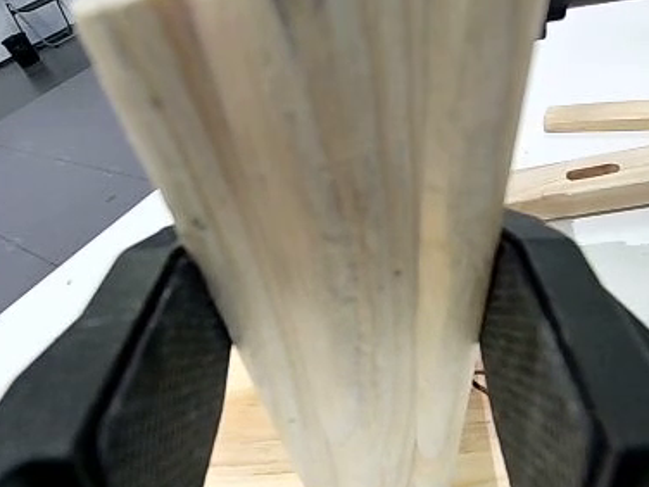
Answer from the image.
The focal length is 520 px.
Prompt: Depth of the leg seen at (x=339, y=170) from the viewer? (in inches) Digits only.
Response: 2.5

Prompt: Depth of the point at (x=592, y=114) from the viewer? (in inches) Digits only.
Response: 14.5

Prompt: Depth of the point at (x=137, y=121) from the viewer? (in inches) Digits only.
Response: 2.5

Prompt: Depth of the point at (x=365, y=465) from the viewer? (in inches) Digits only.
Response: 4.7

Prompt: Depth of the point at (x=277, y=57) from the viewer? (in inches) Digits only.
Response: 2.2

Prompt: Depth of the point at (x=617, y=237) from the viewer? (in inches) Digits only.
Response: 11.2

